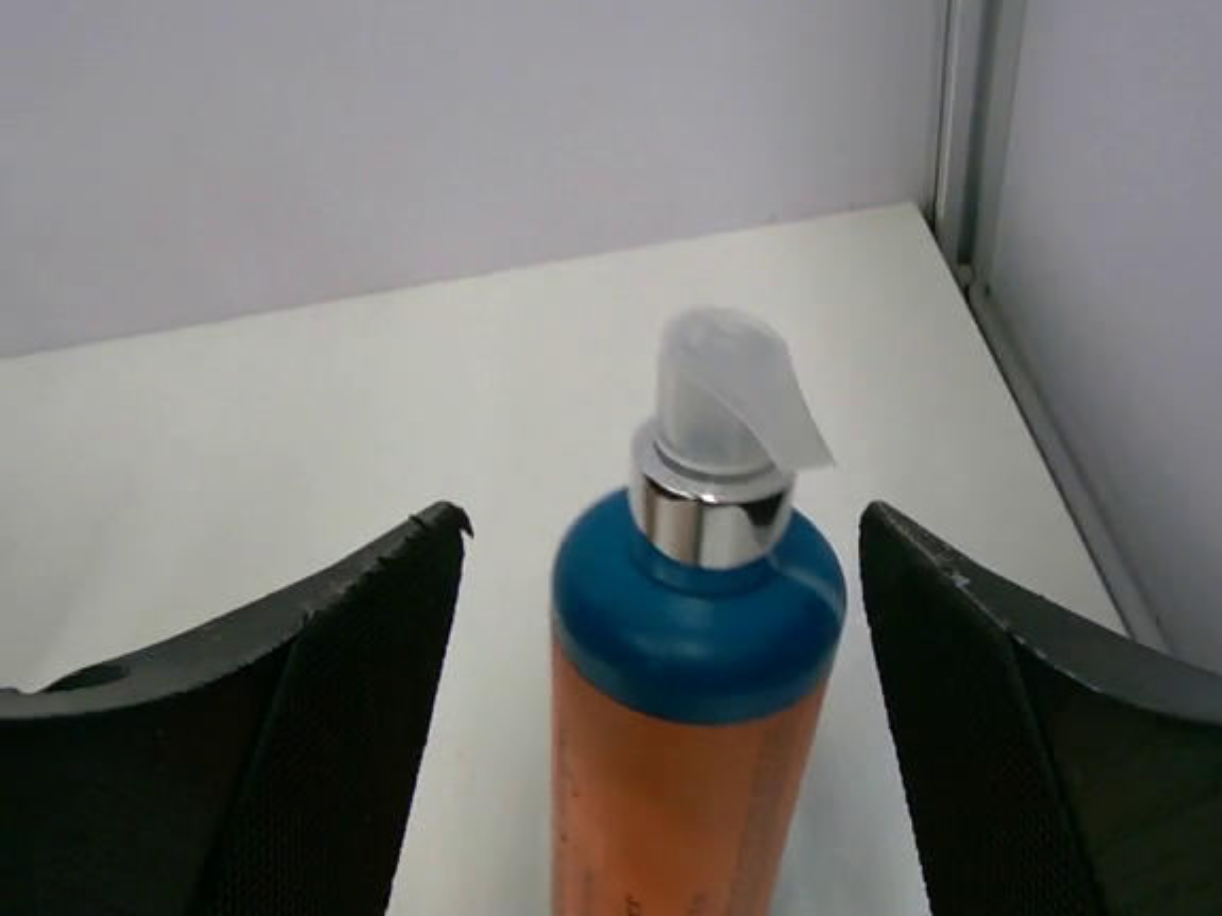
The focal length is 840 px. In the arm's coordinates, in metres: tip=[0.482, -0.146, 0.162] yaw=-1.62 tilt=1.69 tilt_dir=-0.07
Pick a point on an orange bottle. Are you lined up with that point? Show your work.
Orange bottle: pixel (696, 587)
Where the gripper would land, going straight down: (659, 526)
Gap right in the picture ≈ 0.005 m
Gap up in the picture ≈ -0.010 m
Picture right, in the arm's axes = (cos(yaw), sin(yaw)) = (cos(-1.62), sin(-1.62)) = (-0.049, -0.999)
Picture up, in the arm's axes = (-sin(yaw), cos(yaw)) = (0.999, -0.049)
Move = gap right * picture right + gap up * picture up = 0.005 * (-0.049, -0.999) + (-0.010) * (0.999, -0.049) = (-0.010, -0.005) m
New position = tip + move = (0.482, -0.146) + (-0.010, -0.005) = (0.472, -0.151) m
Length of the move = sqrt((-0.010)^2 + (-0.005)^2) = 0.011 m
Lined up (within 0.02 m)? 0.011 < 0.02, so yes
